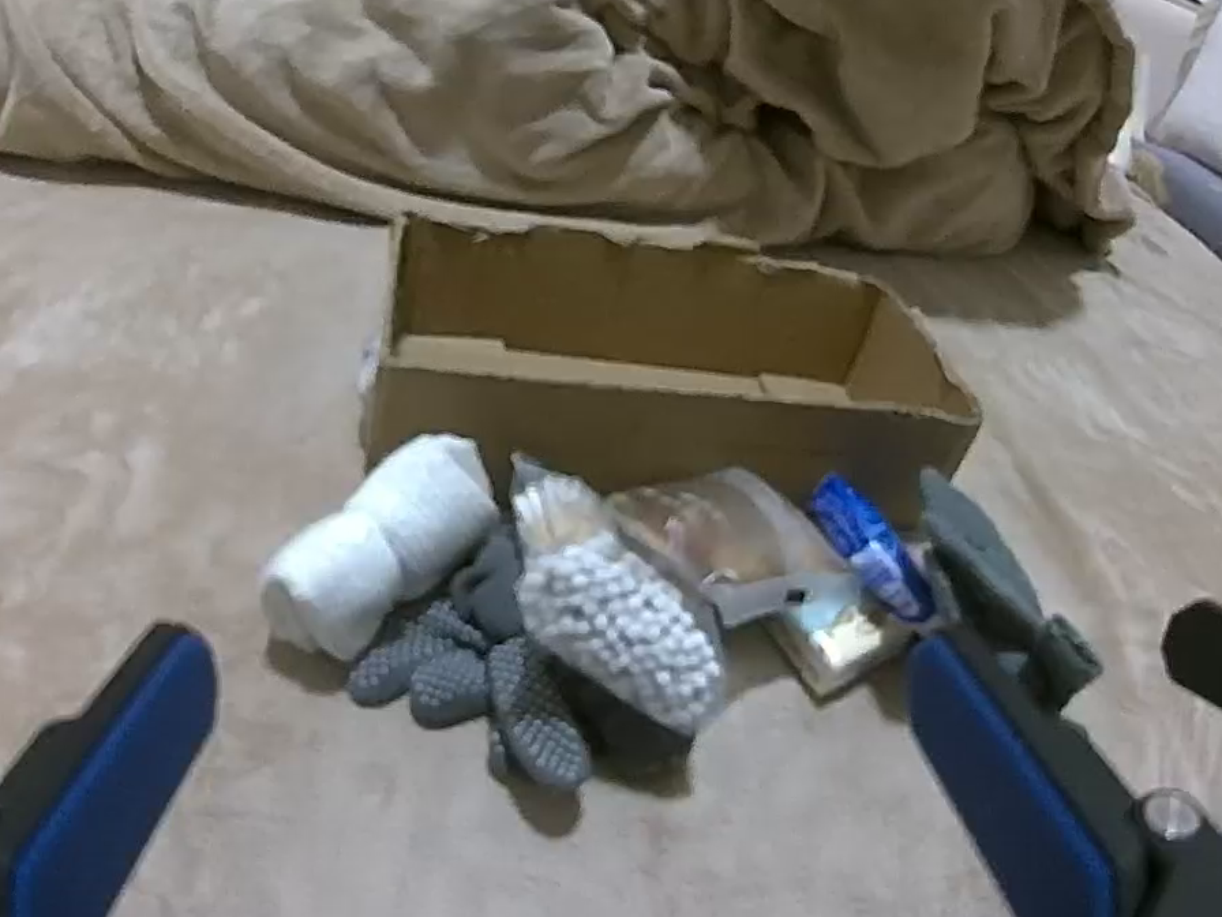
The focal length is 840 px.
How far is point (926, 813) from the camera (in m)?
0.25
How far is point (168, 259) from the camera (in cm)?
45.3
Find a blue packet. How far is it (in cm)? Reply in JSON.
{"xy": [868, 538], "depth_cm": 28.9}
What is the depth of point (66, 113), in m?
0.50
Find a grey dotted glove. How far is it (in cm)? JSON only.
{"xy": [480, 692], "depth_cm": 25.9}
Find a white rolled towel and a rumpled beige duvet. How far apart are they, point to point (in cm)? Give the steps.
White rolled towel: at (377, 556), depth: about 25.8 cm
Rumpled beige duvet: at (506, 23), depth: about 47.9 cm
Offset in the image plane: about 28.3 cm
Depth offset = 47.9 - 25.8 = 22.1 cm
Straight-line distance = sqrt(offset in the image plane^2 + depth offset^2) = sqrt(28.3^2 + 22.1^2) = 35.9 cm
